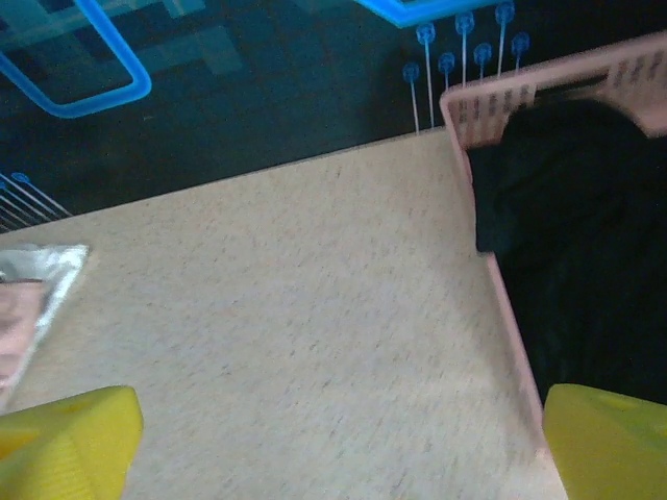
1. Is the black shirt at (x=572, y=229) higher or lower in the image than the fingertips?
Higher.
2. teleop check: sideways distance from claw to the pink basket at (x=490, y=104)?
Right by 0.159 m.
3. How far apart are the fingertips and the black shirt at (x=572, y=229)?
~0.300 m.
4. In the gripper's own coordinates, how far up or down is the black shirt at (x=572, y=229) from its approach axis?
Down by 0.052 m.
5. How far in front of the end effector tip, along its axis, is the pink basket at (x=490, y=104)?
~0.381 m.
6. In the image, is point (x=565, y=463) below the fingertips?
Yes.
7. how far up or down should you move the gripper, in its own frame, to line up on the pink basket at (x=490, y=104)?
Up by 0.025 m.
